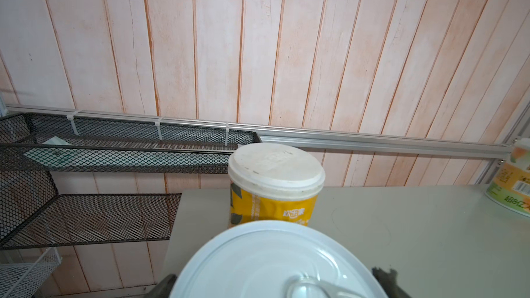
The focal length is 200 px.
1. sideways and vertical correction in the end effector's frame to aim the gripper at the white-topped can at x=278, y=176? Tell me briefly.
Move 4 mm to the right and 34 mm up.
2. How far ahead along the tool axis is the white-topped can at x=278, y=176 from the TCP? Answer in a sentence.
The forward distance from the fingertips along the approach axis to the white-topped can at x=278, y=176 is 37 mm.
